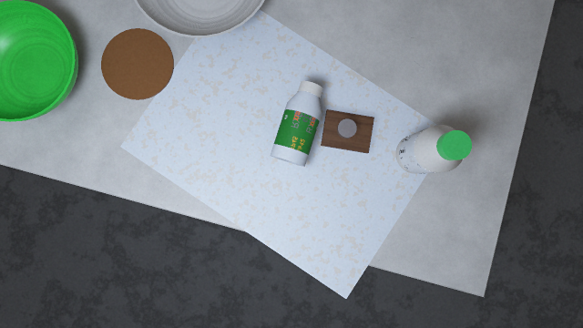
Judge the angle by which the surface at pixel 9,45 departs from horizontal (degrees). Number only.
34
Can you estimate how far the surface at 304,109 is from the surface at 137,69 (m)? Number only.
0.24
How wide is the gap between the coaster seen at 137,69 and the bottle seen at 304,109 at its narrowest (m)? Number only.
0.16
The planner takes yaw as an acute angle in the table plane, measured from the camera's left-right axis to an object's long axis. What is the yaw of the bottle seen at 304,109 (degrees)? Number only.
72
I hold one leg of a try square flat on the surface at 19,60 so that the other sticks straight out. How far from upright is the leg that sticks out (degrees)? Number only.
2
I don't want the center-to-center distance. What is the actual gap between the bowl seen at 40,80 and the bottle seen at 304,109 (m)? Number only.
0.26
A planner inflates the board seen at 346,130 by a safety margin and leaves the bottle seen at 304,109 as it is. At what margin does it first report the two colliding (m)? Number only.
0.01
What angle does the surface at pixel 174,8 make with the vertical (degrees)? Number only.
64
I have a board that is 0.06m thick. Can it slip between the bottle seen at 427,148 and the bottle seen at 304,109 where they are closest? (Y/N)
Y
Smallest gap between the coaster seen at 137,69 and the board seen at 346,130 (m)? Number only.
0.22
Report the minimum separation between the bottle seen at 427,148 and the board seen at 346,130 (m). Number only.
0.04
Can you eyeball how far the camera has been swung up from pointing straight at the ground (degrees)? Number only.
3
